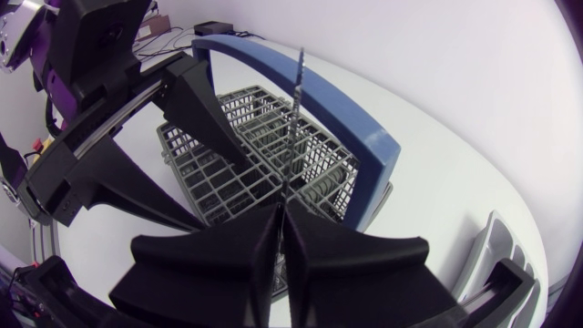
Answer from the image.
Input: Tell me whether pixel (418, 200) is closer to the camera than pixel (325, 60). Return a boolean.
Output: true
Input: Tell me whether the basket at (228, 177) is closer to the camera than pixel (231, 29). Return a boolean.
Output: true
Input: Tell me whether pixel (430, 46) is closer to the camera than pixel (270, 130). Return a boolean.
Output: false
Input: Tell me whether pixel (177, 218) is closer to the camera than pixel (280, 111). Return a boolean.
Output: true
Input: how far is the basket at (228, 177) from pixel (231, 29) in real life
A rough figure will do.
Output: roughly 95 cm
